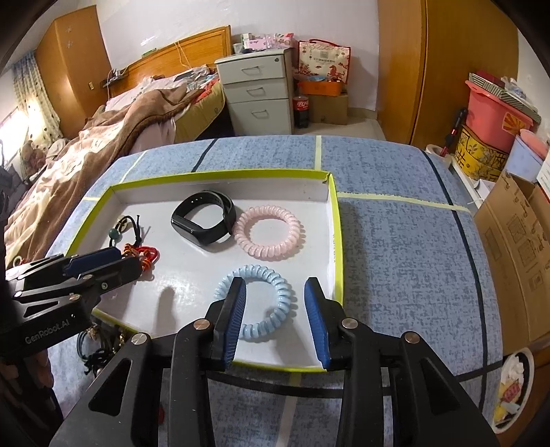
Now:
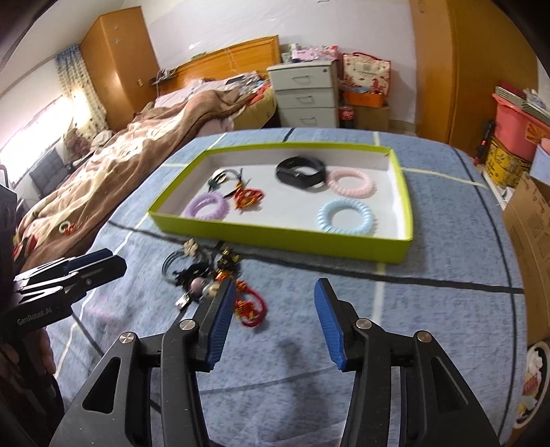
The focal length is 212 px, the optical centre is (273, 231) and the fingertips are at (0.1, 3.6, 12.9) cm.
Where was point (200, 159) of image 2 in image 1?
[107, 197]
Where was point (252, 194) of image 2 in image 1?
[146, 254]
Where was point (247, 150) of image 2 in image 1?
[152, 184]
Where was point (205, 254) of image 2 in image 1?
[104, 338]
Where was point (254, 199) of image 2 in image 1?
[148, 262]
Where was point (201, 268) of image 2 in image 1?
[104, 355]
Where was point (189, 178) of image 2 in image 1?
[96, 223]
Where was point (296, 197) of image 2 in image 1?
[193, 259]
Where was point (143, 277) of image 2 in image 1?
[67, 352]
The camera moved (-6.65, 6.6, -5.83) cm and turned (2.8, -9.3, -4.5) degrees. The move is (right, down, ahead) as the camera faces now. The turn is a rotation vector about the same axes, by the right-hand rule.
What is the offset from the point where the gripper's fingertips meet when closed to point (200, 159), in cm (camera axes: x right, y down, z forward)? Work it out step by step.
Match in image 1: (107, 197)
Lens distortion: large, but it mostly cancels out here
Without the rotation = (107, 197) rotated by (-2.8, 9.3, 4.5) degrees = (160, 200)
Disparity in y = 200 − 159 = 41 px
Pixels from centre = 200 − 231 = -31 px
Depth = (focal length × move down − pixels from centre × move ahead) / disparity = (212 × 6.6 − (-31) × (-5.83)) / 41 = (1399.2 − 180.73) / 41 = 1218.47 / 41 = 29.7 cm
Right of the camera ≈ -11.2 cm
Down from the camera ≈ -10.9 cm
Offset = (right, down, depth) − fingertips = (-11.2, -10.9, 29.7) − (0.1, 3.6, 12.9) = (-11.3, -14.5, 16.8) cm
If I closed now, would that point be between the fingertips? no
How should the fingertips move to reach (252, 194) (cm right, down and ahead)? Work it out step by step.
Match in image 1: (146, 254)
Lens distortion: too large to triangulate
Depth ≈ 24.3 cm
Right of the camera = (x − centre x) × depth / focal length = (252 − 273) × 24.3 / 212 = -2.4 cm
Down from the camera = (y − centre y) × depth / focal length = (194 − 231) × 24.3 / 212 = -4.2 cm
Offset = (right, down, depth) − fingertips = (-2.4, -4.2, 24.3) − (0.1, 3.6, 12.9) = (-2.5, -7.8, 11.4) cm
If I closed now, would that point be between the fingertips? no
